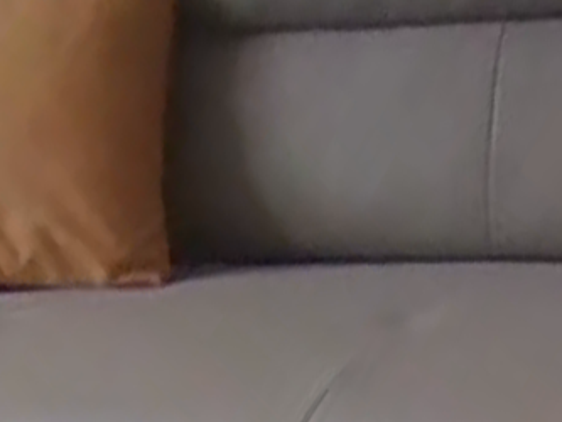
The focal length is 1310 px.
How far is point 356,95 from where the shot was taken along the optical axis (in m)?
1.395

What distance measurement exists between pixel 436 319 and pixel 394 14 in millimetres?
364

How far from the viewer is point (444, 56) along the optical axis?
1.352 metres

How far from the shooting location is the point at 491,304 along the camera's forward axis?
124.0 cm

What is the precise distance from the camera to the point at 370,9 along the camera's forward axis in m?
1.452

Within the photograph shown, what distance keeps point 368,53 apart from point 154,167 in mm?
260

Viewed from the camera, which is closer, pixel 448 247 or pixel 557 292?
pixel 557 292

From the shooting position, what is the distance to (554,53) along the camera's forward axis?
1.284m

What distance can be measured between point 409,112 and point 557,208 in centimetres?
18.6

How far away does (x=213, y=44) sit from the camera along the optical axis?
4.967ft

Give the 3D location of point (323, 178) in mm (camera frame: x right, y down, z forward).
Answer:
(46, -36, 1443)

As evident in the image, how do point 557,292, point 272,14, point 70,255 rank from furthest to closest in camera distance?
point 272,14 > point 70,255 > point 557,292

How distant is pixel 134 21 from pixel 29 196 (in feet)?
0.720

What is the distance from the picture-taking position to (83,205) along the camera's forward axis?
136.9cm

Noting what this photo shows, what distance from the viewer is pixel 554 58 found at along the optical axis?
4.214 feet

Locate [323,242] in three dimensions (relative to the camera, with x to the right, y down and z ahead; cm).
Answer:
(4.7, 3.5, 147.0)

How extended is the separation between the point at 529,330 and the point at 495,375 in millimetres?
56

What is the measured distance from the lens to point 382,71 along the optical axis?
1377 mm

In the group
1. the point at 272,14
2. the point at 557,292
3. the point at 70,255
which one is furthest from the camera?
the point at 272,14

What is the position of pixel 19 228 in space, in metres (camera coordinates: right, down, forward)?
(-0.262, 0.019, 1.367)

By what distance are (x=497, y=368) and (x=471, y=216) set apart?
0.210 metres

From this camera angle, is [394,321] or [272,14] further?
[272,14]

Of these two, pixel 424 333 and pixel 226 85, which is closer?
pixel 424 333
